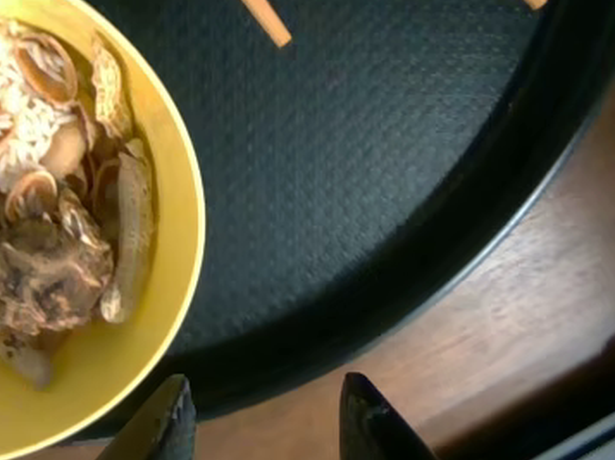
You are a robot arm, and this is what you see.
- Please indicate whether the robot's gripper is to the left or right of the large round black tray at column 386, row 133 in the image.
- Left.
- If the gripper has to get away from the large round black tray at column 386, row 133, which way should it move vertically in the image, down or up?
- Down.
